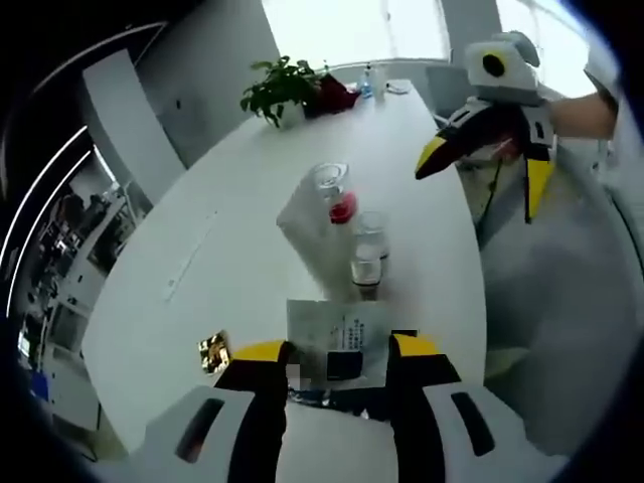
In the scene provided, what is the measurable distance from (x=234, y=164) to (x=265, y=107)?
0.305 meters

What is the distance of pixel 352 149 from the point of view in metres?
0.561

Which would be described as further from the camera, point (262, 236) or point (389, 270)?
point (262, 236)

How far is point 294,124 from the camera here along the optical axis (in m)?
0.863

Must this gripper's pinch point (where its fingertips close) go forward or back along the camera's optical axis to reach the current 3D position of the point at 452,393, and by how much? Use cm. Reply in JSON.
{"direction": "back", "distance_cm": 7.5}

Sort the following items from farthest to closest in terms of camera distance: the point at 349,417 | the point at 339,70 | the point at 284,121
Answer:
the point at 339,70
the point at 284,121
the point at 349,417

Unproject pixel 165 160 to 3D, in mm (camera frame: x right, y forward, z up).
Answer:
(-2139, 2080, 1076)

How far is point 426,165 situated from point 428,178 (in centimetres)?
24.4

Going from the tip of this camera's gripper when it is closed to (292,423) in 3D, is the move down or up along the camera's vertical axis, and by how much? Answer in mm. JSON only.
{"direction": "down", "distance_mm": 172}

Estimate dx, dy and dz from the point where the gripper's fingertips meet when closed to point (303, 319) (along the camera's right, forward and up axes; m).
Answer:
(-0.011, -0.009, 0.006)

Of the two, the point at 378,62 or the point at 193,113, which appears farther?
the point at 193,113

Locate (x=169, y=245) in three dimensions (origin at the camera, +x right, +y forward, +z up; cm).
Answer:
(-46.1, 50.3, -1.0)

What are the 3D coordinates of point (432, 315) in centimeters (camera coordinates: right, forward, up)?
(13.6, 23.8, -9.5)

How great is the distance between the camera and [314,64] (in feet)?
5.586

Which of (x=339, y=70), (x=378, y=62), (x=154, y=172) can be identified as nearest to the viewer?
(x=378, y=62)

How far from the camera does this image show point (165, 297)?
372mm

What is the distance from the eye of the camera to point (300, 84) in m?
0.698

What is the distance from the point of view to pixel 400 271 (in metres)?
0.292

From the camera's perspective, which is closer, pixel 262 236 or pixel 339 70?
pixel 262 236

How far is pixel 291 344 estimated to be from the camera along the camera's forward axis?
0.114m

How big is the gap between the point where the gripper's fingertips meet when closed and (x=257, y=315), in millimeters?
214

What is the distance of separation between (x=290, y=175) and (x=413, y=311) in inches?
17.57

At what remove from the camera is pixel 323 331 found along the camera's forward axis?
11.4cm

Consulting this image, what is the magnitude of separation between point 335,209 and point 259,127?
1098 millimetres

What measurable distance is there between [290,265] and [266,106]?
78.2cm

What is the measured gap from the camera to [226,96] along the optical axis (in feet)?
6.733

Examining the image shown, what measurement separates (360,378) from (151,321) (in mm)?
487
